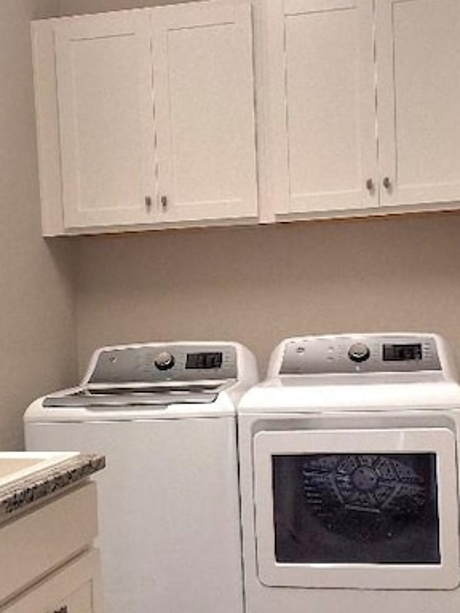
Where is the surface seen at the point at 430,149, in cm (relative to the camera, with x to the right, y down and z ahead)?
(62, -49, 374)

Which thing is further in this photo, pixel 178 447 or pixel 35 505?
pixel 178 447

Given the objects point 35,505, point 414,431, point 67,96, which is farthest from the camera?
point 67,96

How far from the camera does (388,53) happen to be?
12.4 feet

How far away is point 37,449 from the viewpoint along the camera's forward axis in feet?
11.8

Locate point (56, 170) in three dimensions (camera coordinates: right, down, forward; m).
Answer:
(-0.60, -0.47, 4.04)

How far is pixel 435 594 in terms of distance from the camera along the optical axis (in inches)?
130

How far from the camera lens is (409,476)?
332 cm

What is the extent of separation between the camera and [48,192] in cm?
403

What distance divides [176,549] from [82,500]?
1.02 metres

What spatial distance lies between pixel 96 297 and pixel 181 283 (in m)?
0.34

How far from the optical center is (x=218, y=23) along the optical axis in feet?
12.7

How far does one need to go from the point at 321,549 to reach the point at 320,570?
0.06 meters

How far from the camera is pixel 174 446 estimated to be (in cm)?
345

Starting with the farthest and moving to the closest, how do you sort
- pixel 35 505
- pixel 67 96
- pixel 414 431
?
1. pixel 67 96
2. pixel 414 431
3. pixel 35 505

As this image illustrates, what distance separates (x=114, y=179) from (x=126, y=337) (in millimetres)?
644

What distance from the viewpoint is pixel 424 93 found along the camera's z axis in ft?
12.3

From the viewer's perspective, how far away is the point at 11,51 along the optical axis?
3.86 metres

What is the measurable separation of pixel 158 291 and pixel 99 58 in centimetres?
86

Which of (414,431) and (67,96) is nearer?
(414,431)

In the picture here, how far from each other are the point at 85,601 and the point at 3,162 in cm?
172

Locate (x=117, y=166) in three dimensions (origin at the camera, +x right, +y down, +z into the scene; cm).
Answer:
(-38, -47, 398)
